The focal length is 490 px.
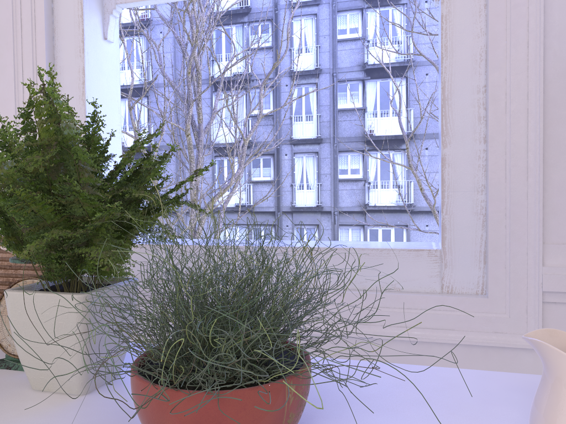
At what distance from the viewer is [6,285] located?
1145mm

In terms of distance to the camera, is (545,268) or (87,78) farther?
(87,78)

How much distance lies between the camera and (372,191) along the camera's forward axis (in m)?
4.52

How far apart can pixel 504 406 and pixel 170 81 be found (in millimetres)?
3057

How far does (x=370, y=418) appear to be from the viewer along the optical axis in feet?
2.33

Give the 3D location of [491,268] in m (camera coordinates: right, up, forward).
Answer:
(0.49, -0.13, 1.15)

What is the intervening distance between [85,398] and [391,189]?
3.94 m

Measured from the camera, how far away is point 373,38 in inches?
176

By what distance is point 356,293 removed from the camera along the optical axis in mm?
1237

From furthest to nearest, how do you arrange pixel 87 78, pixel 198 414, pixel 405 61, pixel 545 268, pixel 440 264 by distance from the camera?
pixel 405 61 > pixel 87 78 > pixel 440 264 > pixel 545 268 > pixel 198 414

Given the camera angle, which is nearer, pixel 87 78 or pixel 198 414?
pixel 198 414

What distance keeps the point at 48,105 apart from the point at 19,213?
16 centimetres

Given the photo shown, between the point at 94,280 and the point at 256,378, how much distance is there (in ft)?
1.43

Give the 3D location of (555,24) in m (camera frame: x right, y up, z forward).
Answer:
(0.61, 0.42, 1.09)

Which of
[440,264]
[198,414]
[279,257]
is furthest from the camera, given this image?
[279,257]

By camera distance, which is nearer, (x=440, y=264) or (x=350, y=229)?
(x=440, y=264)

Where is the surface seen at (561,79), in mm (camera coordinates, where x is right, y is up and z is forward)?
(621, 297, 1094)

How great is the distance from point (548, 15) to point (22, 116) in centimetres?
108

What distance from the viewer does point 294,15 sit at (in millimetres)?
4661

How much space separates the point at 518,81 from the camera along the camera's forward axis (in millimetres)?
1112

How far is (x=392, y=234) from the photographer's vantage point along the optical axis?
4483mm

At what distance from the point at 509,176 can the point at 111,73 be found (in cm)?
124

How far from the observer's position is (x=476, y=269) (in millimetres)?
1190
